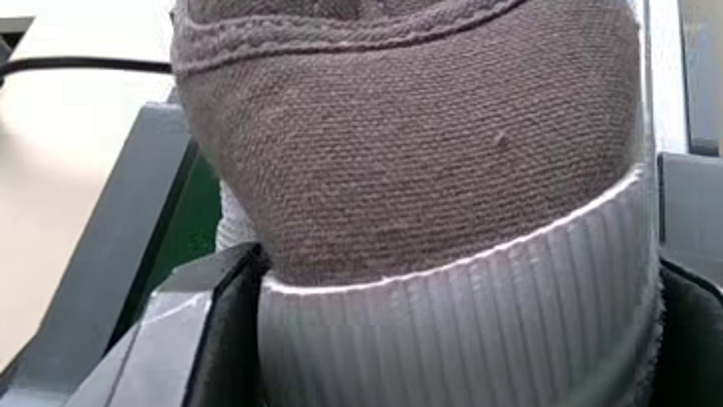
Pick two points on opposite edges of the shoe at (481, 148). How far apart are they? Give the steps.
True size ≈ 4.6 cm
Opposite edges: (219, 174), (644, 133)
Size in pixels = √((644 - 219)² + (174 - 133)²) = 427 px
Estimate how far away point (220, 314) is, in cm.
7.8
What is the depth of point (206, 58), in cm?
8.7
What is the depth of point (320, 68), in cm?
8.2
